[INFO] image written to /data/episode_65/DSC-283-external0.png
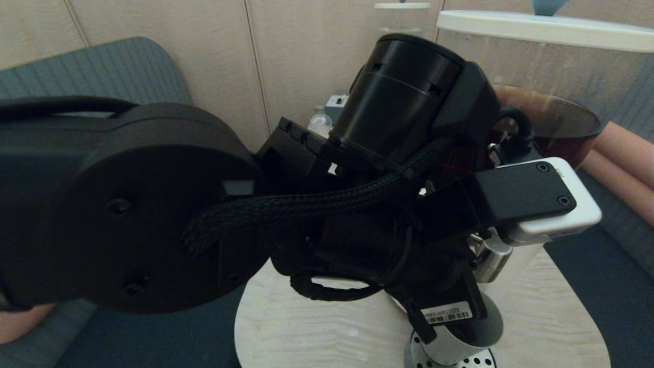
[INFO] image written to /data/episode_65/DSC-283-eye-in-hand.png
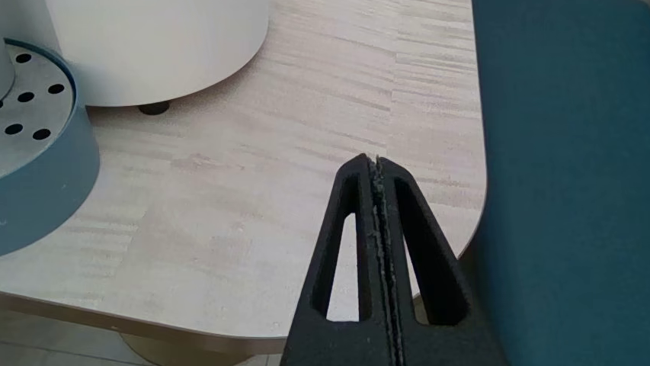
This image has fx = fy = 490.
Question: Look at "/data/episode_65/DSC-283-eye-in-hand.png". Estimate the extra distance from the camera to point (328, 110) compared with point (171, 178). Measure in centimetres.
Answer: Looks like 5.5cm.

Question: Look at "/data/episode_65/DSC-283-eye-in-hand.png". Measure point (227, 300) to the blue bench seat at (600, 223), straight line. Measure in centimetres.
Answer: Roughly 63.6cm.

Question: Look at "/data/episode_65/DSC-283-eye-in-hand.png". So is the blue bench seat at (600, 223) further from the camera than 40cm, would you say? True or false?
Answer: true

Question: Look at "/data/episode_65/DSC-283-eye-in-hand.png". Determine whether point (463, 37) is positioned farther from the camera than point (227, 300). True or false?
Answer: true

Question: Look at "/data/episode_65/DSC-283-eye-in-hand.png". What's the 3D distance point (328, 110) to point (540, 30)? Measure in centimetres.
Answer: Around 85.1cm, point to point.

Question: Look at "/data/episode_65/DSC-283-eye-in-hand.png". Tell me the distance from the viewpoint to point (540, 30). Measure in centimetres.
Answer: 102.4cm from the camera.

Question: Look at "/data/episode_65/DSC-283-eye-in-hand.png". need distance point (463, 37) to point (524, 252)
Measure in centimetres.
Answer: Around 34.4cm.

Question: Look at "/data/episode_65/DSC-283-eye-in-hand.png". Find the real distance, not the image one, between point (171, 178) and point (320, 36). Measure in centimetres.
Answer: Close to 18.6cm.

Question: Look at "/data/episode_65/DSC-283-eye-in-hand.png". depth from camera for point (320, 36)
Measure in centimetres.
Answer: Around 40.9cm.

